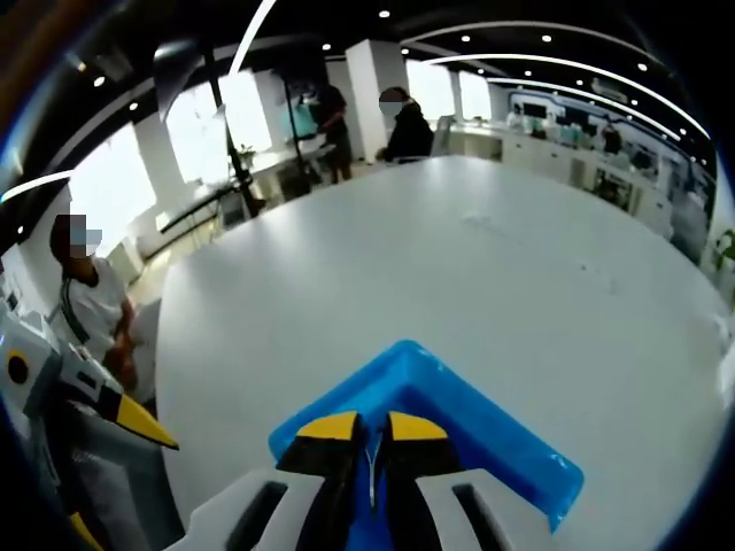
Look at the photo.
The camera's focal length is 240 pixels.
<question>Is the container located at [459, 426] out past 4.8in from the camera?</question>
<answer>Yep</answer>
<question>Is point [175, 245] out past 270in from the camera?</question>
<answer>Nope</answer>
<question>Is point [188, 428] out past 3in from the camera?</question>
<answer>Yep</answer>
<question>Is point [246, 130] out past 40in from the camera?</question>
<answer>Yep</answer>
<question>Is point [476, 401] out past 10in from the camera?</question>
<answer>Nope</answer>
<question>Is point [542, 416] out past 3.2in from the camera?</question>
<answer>Yep</answer>
